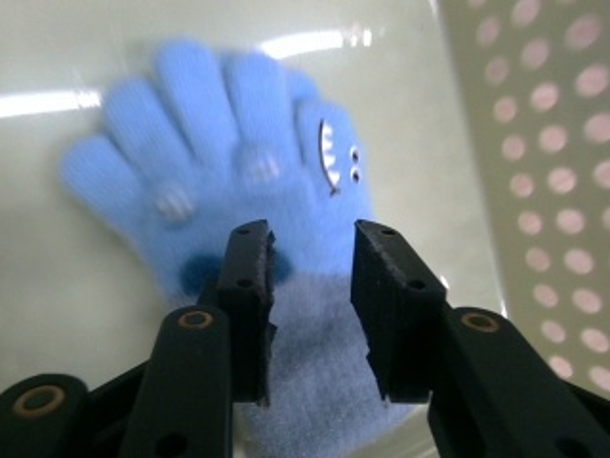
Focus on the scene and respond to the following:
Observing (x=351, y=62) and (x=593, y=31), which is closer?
(x=593, y=31)

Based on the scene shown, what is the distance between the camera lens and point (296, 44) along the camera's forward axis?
156mm

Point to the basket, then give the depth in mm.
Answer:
(597,191), 143 mm

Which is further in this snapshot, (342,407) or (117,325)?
(117,325)

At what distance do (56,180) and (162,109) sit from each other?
47mm

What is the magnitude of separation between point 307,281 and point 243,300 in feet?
0.12

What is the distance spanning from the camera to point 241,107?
0.11 meters

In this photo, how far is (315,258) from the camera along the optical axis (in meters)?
0.11

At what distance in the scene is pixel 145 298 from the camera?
13.7cm

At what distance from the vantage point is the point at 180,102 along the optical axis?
0.348 feet

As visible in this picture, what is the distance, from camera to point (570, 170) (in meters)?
0.15

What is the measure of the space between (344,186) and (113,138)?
6.7 centimetres

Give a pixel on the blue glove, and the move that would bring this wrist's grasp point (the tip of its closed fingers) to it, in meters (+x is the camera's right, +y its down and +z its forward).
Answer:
(321, 380), offset (0.002, 0.030, -0.011)

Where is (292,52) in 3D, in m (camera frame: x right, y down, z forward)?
(-0.005, -0.066, 0.155)

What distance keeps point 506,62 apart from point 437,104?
0.03 metres

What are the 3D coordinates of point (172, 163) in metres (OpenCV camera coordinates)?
(-0.034, -0.017, 0.105)

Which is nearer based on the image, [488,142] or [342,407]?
[342,407]

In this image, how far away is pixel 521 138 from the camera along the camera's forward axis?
0.528ft

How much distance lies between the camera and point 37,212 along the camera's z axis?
12.3cm
